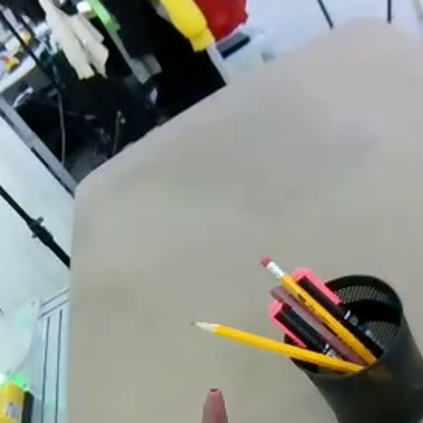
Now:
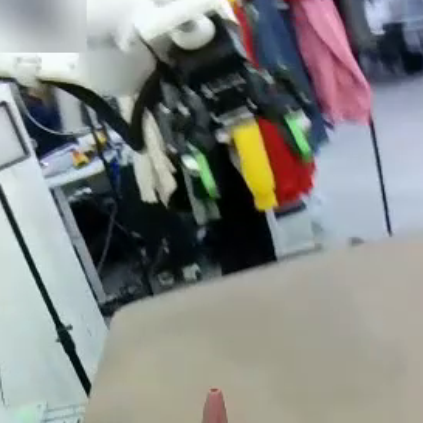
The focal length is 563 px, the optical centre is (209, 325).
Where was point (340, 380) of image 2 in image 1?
[308, 178]
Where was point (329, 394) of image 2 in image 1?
[300, 194]
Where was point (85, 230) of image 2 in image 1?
[39, 129]
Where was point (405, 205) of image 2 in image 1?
[347, 12]
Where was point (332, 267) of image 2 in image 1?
[275, 76]
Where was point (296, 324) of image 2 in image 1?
[253, 139]
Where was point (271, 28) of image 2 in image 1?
out of view
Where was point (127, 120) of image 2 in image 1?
out of view
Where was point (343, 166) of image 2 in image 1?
out of view
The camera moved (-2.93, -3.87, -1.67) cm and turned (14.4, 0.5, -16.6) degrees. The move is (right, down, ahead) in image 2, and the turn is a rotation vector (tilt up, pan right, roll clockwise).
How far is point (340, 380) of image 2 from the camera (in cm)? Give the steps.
Same point in image 1: (308, 178)
Lens distortion: too large to triangulate
Estimated depth ≈ 67.9 cm
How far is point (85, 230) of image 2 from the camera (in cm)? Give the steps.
Same point in image 1: (39, 129)
Lens distortion: too large to triangulate
Estimated depth ≈ 366.7 cm
